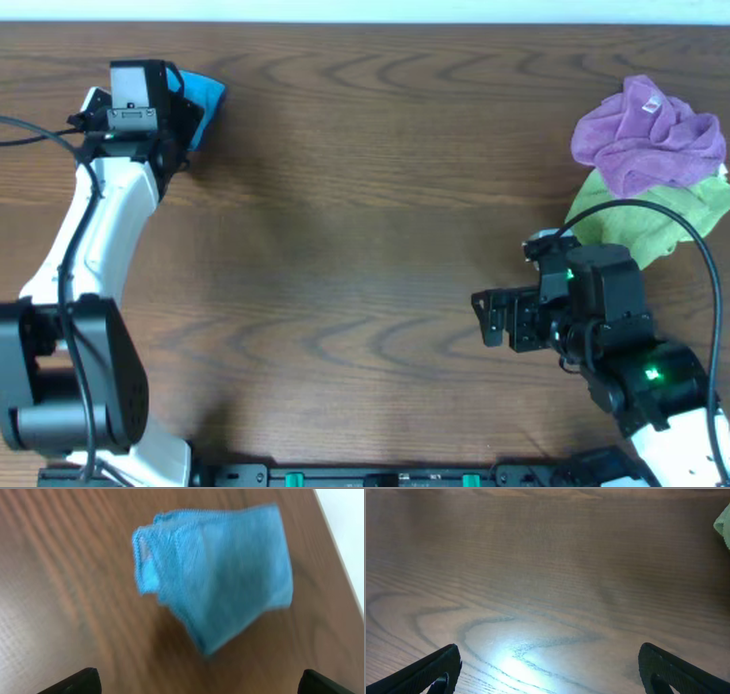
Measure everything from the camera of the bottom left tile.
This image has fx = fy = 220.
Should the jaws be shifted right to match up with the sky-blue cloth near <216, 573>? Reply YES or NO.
YES
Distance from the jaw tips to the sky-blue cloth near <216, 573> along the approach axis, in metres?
0.112 metres
